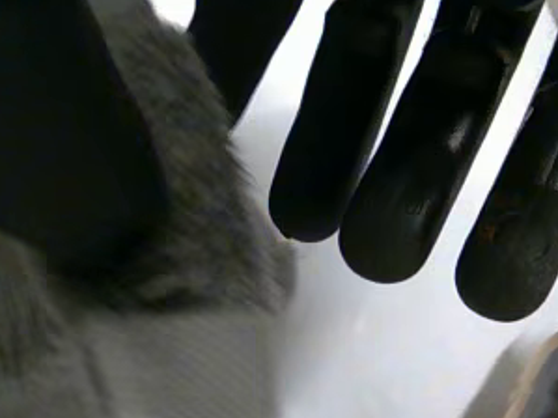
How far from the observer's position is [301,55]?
26.4cm

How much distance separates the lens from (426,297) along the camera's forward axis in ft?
0.864

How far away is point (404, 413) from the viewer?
22.9cm

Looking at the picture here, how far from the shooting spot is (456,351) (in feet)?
0.867

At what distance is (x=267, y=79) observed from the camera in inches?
9.70

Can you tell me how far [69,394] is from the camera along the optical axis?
151 mm

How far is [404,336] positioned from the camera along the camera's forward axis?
0.245 metres
